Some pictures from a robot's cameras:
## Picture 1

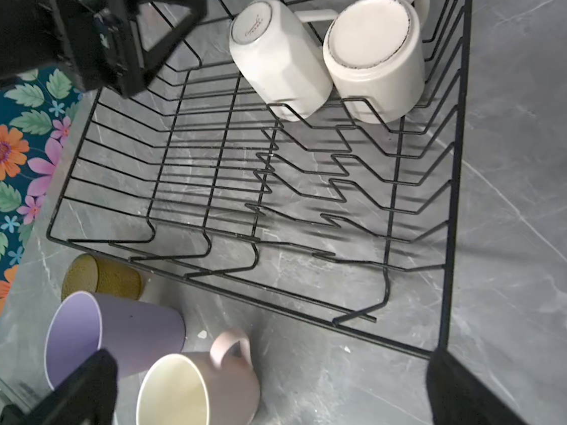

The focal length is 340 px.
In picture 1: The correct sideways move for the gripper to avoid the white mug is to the right.
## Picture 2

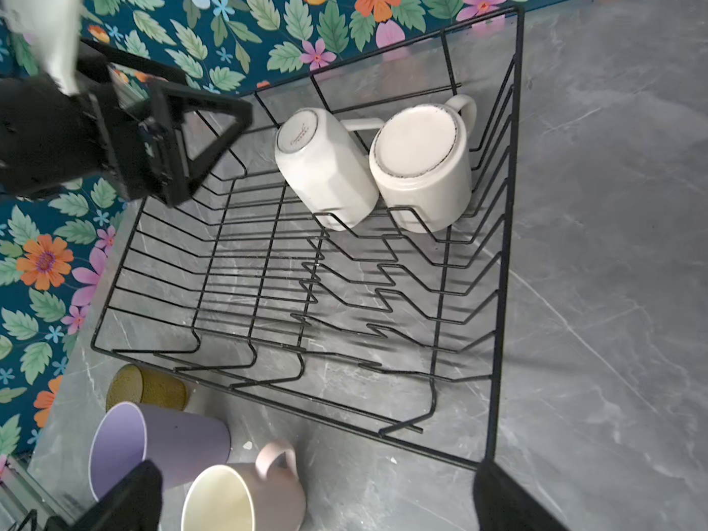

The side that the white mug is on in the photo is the left.
